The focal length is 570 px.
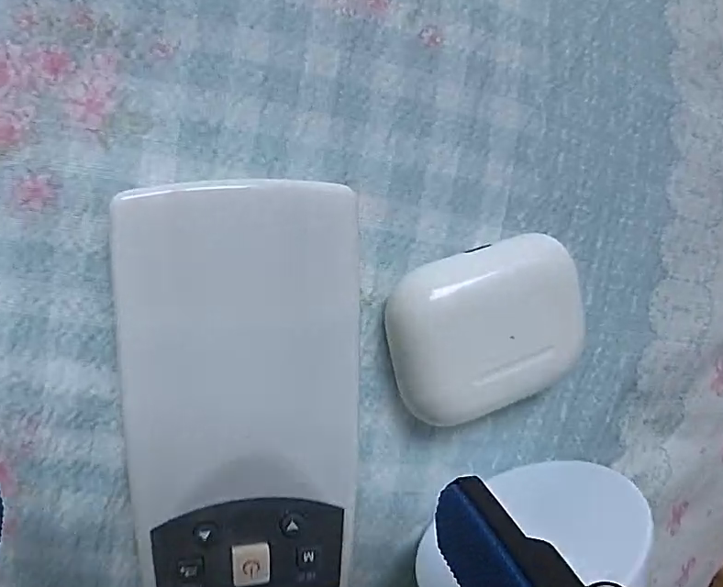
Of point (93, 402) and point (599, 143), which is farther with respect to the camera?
point (599, 143)

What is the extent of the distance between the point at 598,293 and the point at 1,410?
143mm

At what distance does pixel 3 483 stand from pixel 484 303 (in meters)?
0.114

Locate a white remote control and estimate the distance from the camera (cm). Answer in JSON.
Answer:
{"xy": [236, 351], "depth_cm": 11.0}

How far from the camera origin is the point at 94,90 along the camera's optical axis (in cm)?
9.7

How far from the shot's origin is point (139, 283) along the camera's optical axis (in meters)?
0.103

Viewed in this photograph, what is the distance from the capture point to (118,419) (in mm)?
108

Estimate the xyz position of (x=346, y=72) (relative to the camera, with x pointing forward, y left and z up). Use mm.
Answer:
(112, 1, 46)

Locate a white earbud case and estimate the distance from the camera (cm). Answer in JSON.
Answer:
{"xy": [485, 339], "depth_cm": 12.6}

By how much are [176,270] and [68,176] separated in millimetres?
29

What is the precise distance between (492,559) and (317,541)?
0.050 meters

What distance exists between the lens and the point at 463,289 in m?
0.124

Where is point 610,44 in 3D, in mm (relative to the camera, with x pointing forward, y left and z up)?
(133, -72, 67)

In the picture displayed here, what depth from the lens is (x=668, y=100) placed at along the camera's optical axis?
141 mm

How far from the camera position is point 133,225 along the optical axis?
0.101 m

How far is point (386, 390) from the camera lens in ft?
0.408

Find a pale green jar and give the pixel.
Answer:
[580,526]

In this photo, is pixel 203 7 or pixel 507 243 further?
pixel 507 243

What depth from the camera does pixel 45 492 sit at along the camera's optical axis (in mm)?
101
